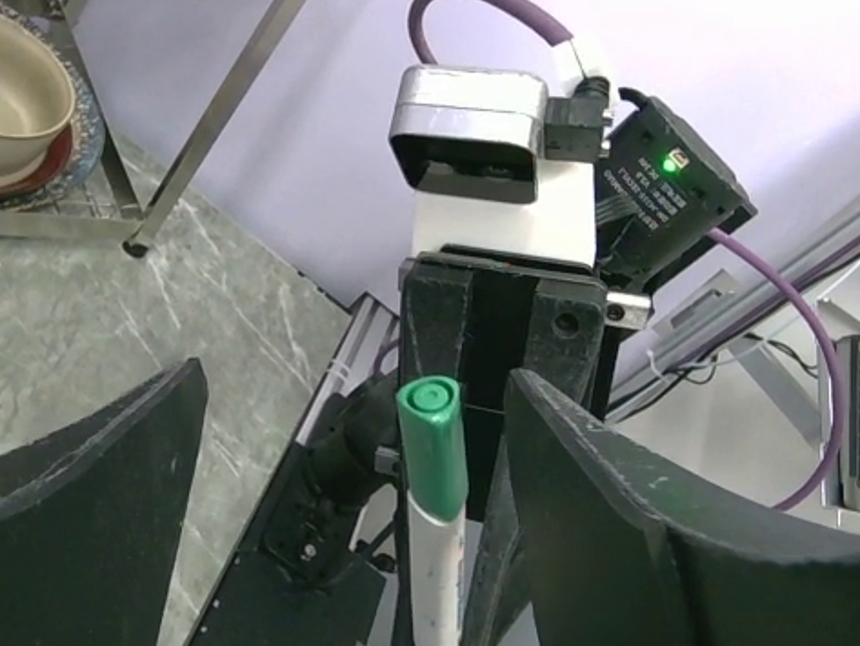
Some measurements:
From this photo, how wide is the green cap?
around 1.2 cm

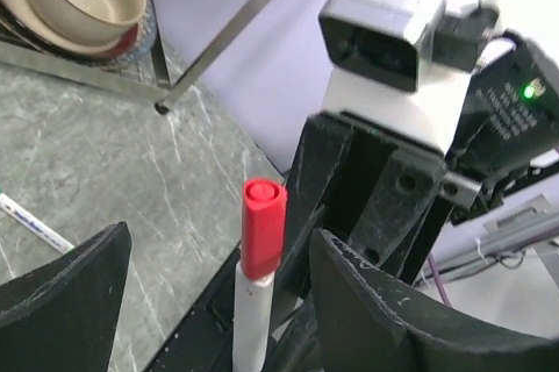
From this photo, how wide is the red cap?
around 1.2 cm

